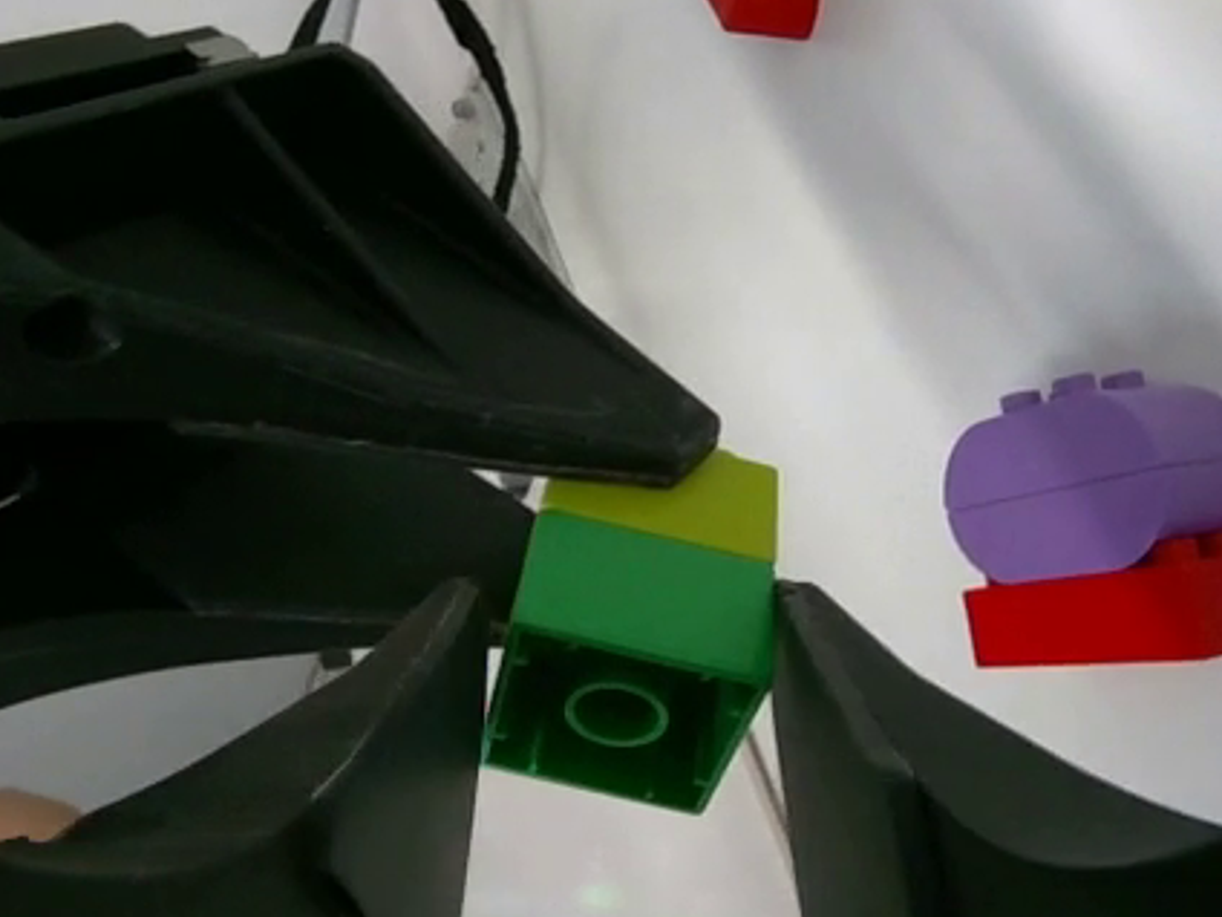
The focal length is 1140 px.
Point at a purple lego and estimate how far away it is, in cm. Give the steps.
Position in the image: (1062, 488)
Edges: (1076, 375), (1124, 565)
Apparent size = √((1124 - 1076)² + (565 - 375)²) = 196 px
Actual size ≈ 4.2 cm
Depth = focal length × actual size / apparent size = 1140 × 4.2 / 196 = 24.4 cm
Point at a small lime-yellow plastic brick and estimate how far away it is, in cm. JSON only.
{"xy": [721, 508], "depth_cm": 15.1}
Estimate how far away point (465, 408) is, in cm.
14.0
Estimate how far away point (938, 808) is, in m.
0.074
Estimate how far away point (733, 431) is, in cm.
41.2
